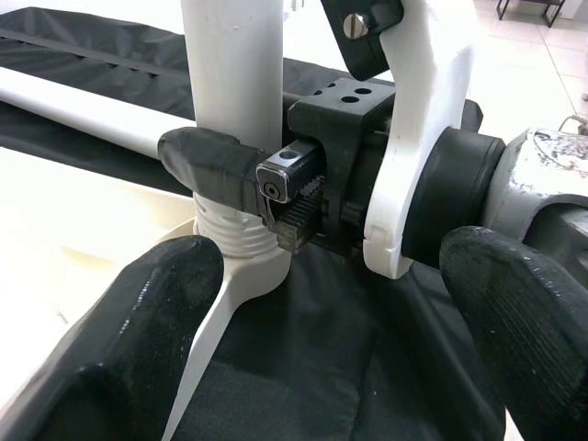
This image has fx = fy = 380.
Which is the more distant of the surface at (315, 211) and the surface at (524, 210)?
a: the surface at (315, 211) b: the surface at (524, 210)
a
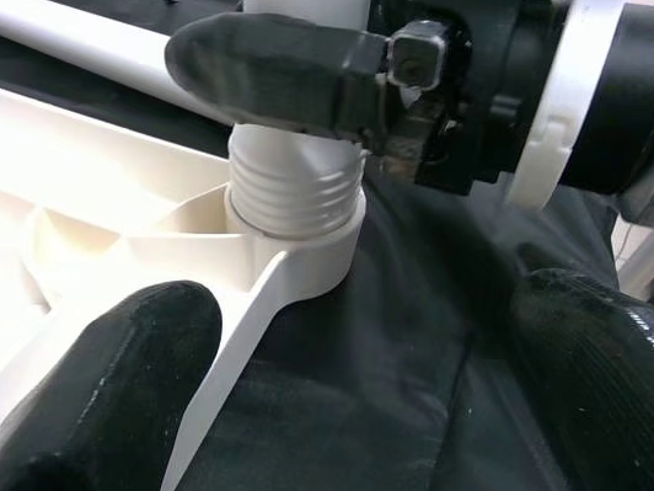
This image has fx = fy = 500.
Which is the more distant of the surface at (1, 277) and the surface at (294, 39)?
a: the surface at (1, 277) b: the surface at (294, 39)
a
